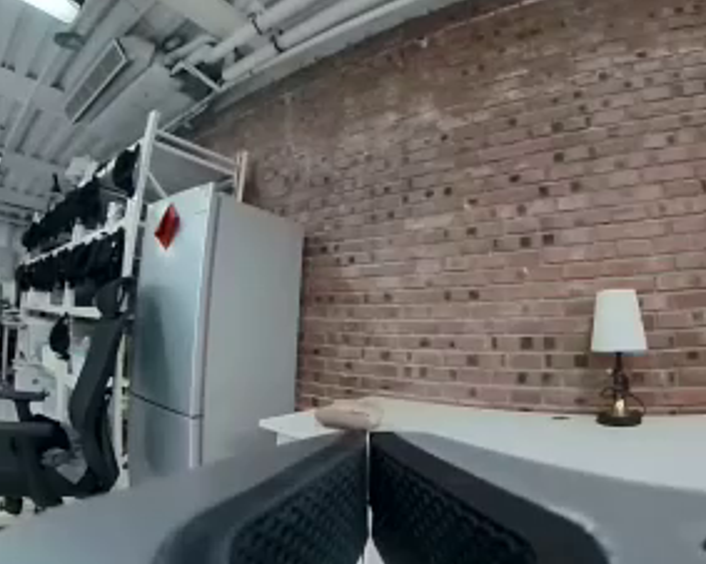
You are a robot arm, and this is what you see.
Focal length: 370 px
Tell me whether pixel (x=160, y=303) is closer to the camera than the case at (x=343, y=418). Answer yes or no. No.
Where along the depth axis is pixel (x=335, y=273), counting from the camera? Close to 168.5 centimeters.
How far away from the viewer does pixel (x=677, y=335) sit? Roughly 93.7 centimeters.
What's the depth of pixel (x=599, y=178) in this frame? It's 110.9 centimeters away.
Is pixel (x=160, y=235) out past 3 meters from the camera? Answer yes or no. No.
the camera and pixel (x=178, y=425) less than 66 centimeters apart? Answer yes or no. No.
